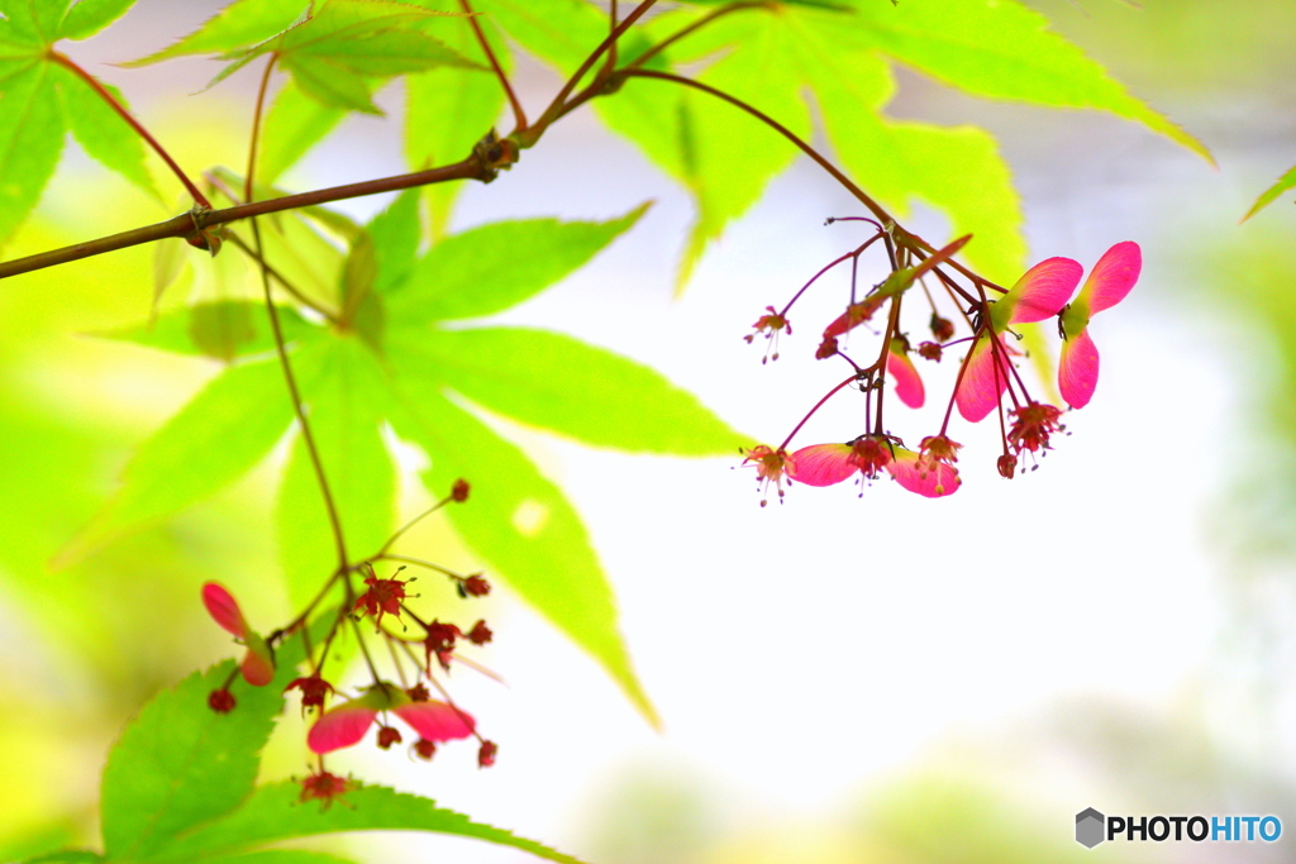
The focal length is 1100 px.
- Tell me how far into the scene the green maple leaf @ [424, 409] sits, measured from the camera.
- ~11.7 cm
